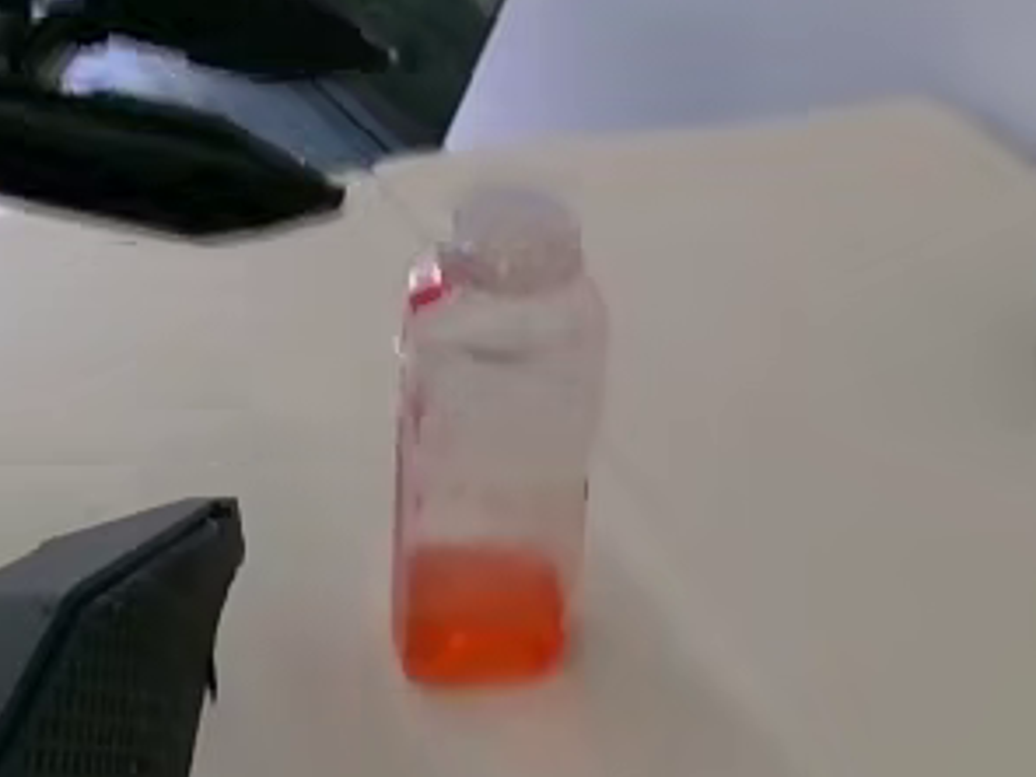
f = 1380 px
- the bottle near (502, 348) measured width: 54 millimetres
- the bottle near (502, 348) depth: 356 millimetres
